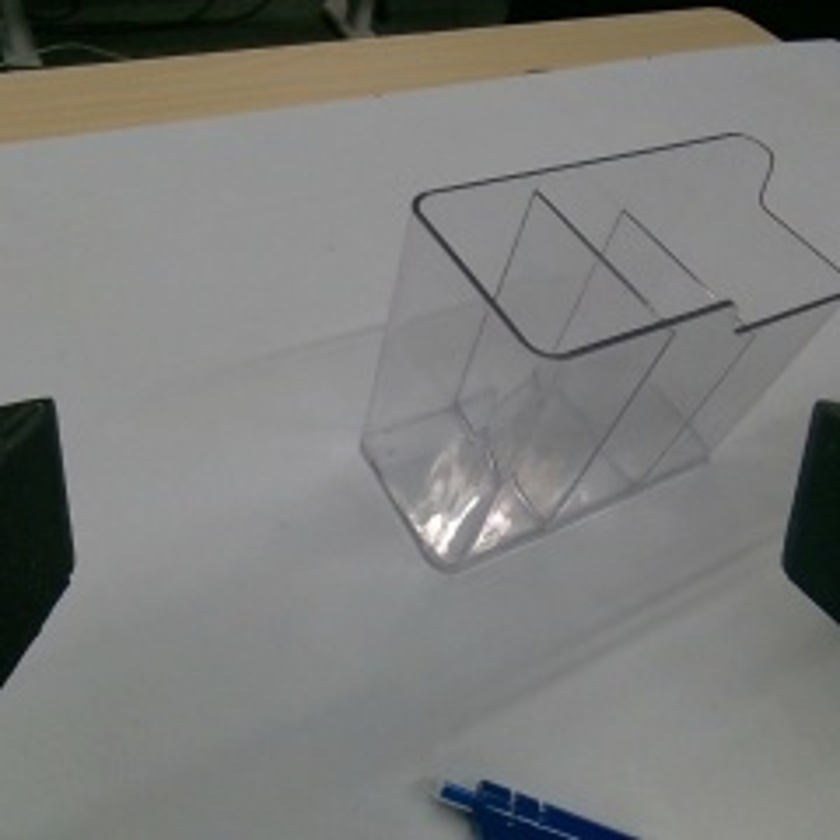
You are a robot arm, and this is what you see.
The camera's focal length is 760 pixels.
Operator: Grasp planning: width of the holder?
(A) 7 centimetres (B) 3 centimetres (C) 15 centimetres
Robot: C
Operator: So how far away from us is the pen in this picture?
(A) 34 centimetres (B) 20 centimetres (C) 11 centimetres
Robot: B
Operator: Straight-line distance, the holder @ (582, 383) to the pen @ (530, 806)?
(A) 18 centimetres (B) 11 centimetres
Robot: B
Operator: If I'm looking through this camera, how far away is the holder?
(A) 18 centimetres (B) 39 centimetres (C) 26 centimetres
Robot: A
